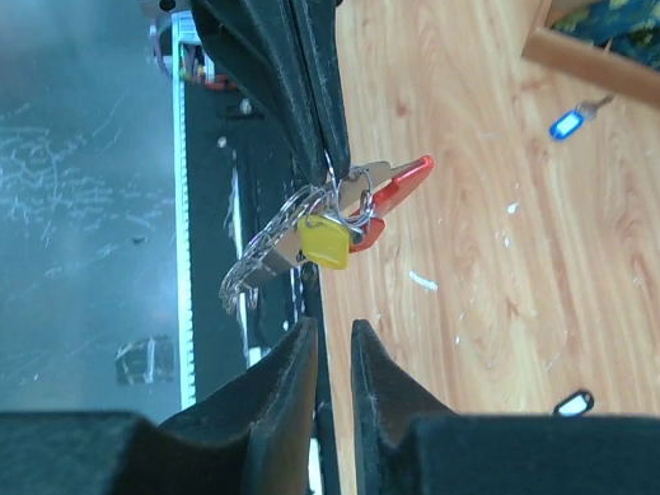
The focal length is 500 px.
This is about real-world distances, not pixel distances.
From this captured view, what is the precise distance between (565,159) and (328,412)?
1.311 feet

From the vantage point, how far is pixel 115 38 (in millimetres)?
614

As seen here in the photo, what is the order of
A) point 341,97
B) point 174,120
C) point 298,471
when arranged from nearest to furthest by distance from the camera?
point 298,471, point 341,97, point 174,120

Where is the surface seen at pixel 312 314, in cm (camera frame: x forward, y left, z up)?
(52.3, 1.8, -7.1)

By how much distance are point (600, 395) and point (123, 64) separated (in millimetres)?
654

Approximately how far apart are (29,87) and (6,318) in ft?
0.886

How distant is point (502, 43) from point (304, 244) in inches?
21.64

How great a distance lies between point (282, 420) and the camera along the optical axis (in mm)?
77

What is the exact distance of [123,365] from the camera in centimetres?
50.0

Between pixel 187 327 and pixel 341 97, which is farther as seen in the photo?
pixel 187 327

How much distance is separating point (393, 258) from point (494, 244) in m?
0.115

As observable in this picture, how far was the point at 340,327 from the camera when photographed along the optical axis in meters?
0.515

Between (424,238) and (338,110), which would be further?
(424,238)

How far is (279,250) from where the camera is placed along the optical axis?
211mm

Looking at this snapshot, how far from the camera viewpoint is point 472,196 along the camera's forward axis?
1.842 ft

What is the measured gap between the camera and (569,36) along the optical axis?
0.598 meters

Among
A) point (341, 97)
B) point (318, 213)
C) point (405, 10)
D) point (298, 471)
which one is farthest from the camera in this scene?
point (405, 10)

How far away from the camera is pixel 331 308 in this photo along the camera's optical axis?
52.1 cm

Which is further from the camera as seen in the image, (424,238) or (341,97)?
(424,238)

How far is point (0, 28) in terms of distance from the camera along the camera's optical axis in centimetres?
61.5

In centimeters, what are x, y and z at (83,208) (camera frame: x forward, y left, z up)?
(54.8, 26.6, 4.2)

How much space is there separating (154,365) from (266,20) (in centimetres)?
42.9

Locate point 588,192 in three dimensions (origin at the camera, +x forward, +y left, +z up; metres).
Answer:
(0.565, -0.303, 0.064)
